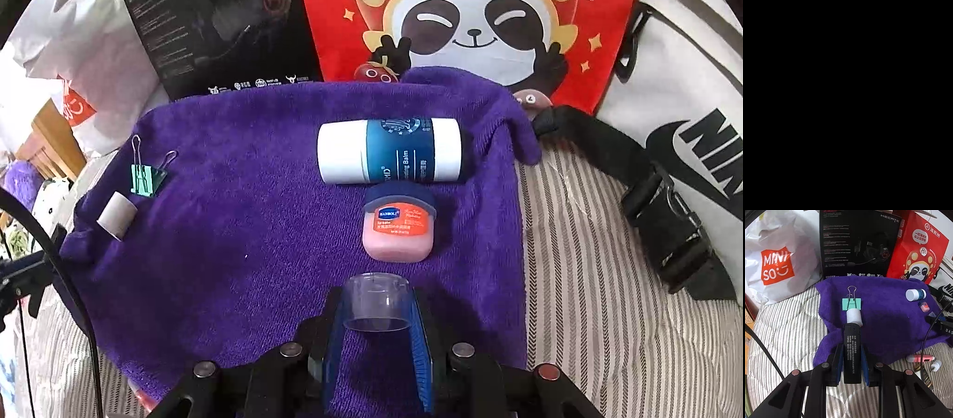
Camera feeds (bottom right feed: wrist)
[INFO] real distance the black lighter at (852, 354) to the white roll at (854, 317) (millimetres): 82
[INFO] front-most of point (813, 337), point (862, 382): point (862, 382)
[INFO] the black lighter at (852, 354) compared to the white roll at (854, 317), nearer: black lighter
[INFO] depth at the pink pen at (920, 358) (millimetres): 147
[INFO] point (801, 333) vs point (865, 295) closest: point (801, 333)
[INFO] nearer to lens (point (864, 241) / point (787, 347)): point (787, 347)
[INFO] distance camera to point (826, 309) (millimetres): 182
